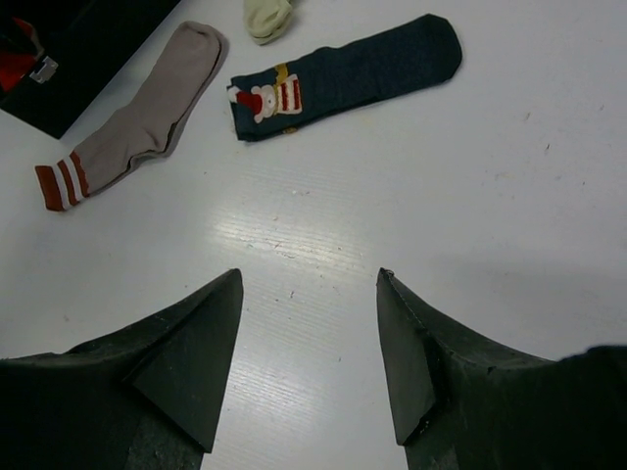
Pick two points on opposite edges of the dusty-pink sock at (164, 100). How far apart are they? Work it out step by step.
Physical size: about 29.2 cm
Edge pixels: (51, 210), (226, 40)
Size in the image = sqrt((226 - 51)^2 + (210 - 40)^2) = 244 px
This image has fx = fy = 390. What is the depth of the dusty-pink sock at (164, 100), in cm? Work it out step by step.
Distance = focal length * physical size / size in the image = 390 * 29.2 / 244 = 46.7 cm
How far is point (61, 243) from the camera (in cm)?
45.2
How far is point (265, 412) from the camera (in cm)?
34.8
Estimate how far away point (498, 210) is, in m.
0.343
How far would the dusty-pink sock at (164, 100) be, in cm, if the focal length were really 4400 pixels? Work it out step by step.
Distance = focal length * physical size / size in the image = 4400 * 29.2 / 244 = 526.6 cm
